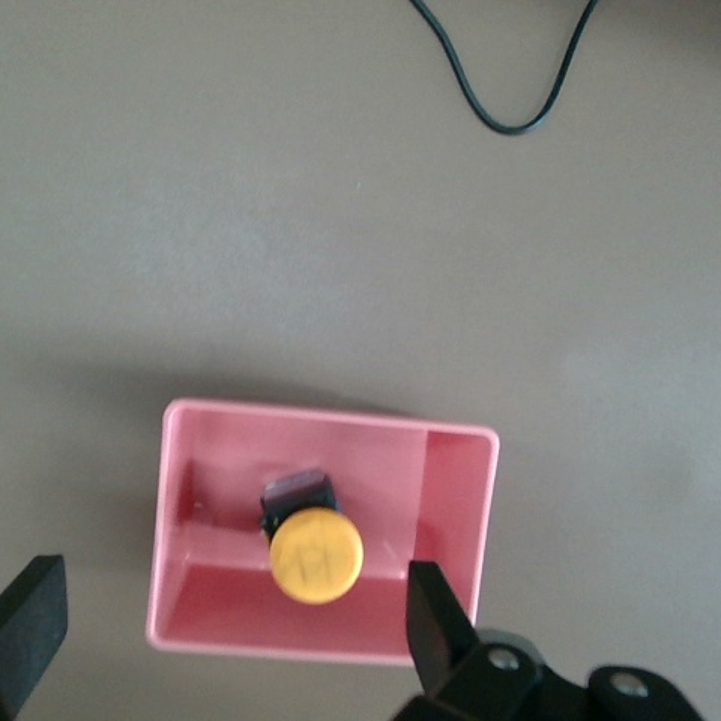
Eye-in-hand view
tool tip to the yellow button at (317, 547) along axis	7.1 centimeters.
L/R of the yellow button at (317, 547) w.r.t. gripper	Right.
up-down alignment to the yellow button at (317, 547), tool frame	2.4 centimeters down.
